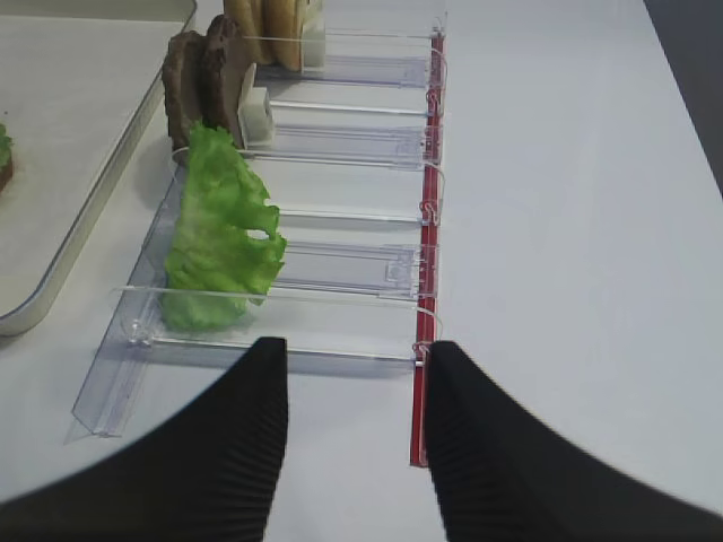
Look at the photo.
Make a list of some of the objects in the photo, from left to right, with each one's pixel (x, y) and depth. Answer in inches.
1. green lettuce leaf: [6, 143], 15.7 in
2. white tray: [80, 87], 18.6 in
3. green lettuce leaf: [226, 237], 11.7 in
4. bread bun slice: [285, 19], 16.7 in

